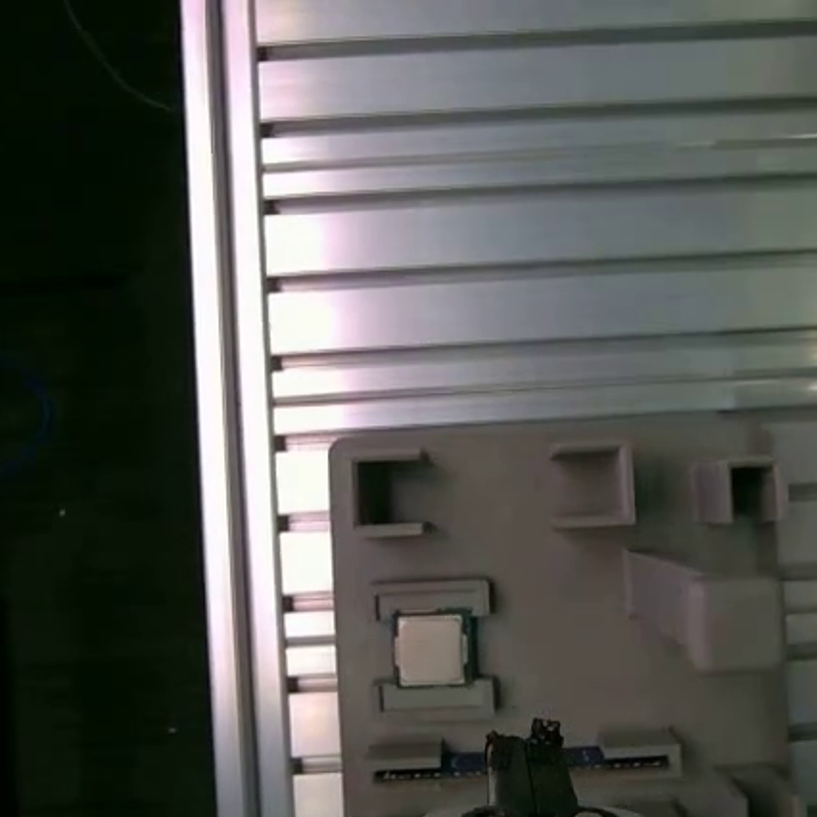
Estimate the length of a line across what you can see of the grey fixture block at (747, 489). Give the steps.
True size ≈ 4.4 cm
Opposite edges: (693, 492), (785, 488)
Size in pixels = √((785 - 693)² + (492 - 488)²) = 92 px
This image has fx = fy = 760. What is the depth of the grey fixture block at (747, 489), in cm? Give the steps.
Distance = focal length · true size / size in pixels = 760 · 4.4 / 92 = 36.3 cm
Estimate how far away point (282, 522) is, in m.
0.380
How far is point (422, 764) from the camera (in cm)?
34.4
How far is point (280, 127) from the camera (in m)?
0.387
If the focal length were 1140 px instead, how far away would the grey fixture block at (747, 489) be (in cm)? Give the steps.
Distance = focal length · true size / size in pixels = 1140 · 4.4 / 92 = 54.5 cm
